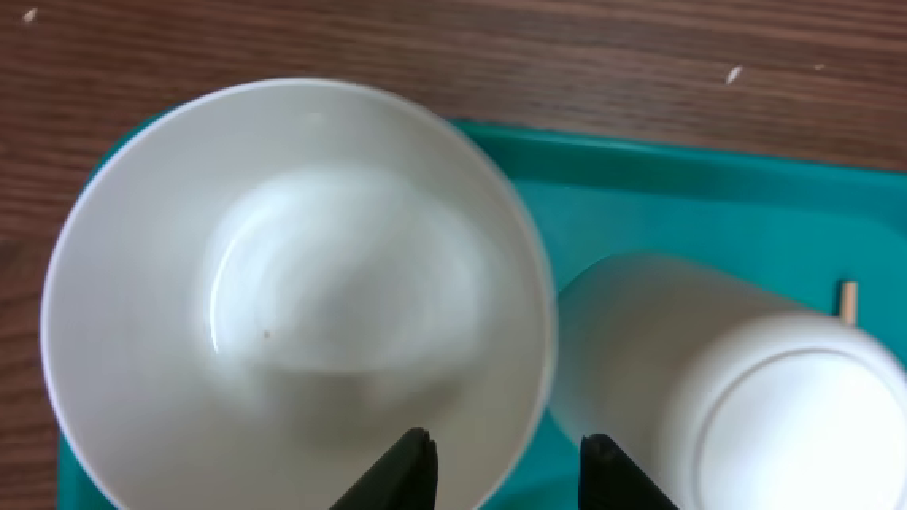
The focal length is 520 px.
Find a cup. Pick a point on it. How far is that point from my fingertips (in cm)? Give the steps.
Where the fingertips would meet: pixel (505, 455), depth ≈ 9.5 cm
Cup: pixel (297, 302), depth ≈ 15.9 cm
Ahead = object depth - fingertip depth = 15.9 - 9.5 = 6.4 cm
Right of the fingertips ≈ -6.5 cm
Down from the fingertips ≈ -2.5 cm
Total distance = √(ahead² + right² + down²) = √(6.4² + (-6.5)² + (-2.5)²) = 9.5 cm
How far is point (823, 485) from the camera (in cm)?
10.1
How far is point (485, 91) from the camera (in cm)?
17.4
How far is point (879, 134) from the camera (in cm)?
18.7
